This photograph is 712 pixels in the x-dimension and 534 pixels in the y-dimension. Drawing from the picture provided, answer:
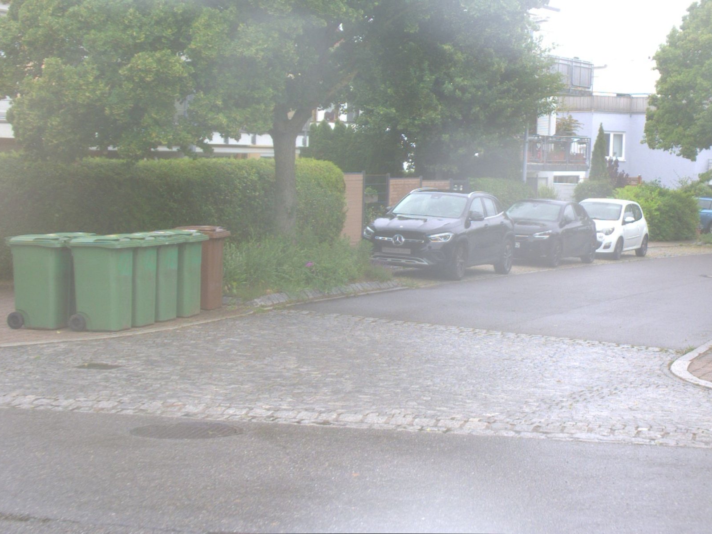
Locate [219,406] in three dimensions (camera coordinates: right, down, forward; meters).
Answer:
(-1.06, 1.08, 11.88)

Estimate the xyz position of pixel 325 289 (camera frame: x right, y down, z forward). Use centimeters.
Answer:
(-43, 33, 2183)

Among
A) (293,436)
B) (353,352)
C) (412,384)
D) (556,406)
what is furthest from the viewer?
(353,352)

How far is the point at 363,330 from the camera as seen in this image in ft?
60.2

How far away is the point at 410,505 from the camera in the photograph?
8.17 meters

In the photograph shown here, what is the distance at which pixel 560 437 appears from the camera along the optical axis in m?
10.7

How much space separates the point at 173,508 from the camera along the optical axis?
8.28m

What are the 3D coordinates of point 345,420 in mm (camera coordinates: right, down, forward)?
(-78, 1128, 11259)

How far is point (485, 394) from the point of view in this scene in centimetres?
1297

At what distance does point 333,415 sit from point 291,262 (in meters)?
10.3

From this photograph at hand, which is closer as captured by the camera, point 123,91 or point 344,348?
point 344,348

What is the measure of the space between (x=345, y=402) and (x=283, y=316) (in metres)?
7.29

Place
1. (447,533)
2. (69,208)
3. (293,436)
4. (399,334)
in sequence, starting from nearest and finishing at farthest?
(447,533), (293,436), (399,334), (69,208)

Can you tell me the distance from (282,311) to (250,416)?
27.9ft

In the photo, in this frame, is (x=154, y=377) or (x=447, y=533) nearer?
(x=447, y=533)

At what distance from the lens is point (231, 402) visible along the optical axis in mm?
12157

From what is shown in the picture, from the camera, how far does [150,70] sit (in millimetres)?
18610

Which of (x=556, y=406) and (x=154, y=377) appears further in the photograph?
(x=154, y=377)

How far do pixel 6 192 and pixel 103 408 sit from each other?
426 inches

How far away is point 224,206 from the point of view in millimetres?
26221

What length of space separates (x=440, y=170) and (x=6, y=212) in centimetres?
2144

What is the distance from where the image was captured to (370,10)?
22.6 m

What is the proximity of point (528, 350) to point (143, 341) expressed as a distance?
438 cm
